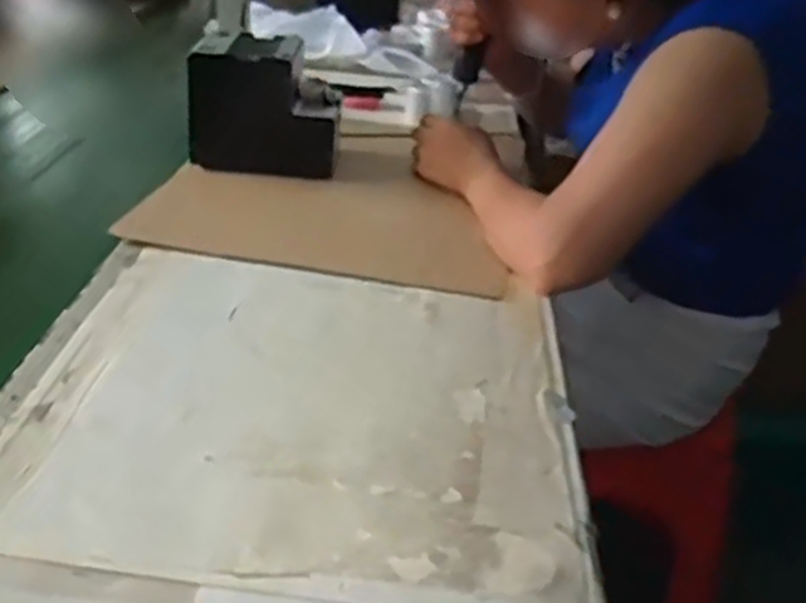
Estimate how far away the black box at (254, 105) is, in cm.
109.6
